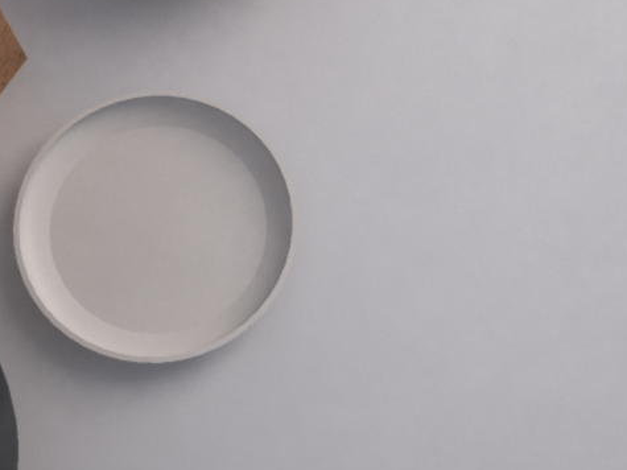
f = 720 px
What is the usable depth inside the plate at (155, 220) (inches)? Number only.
0.3
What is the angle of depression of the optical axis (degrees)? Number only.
72
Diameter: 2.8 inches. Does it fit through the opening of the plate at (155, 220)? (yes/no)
Yes.
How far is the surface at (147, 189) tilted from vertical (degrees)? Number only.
90
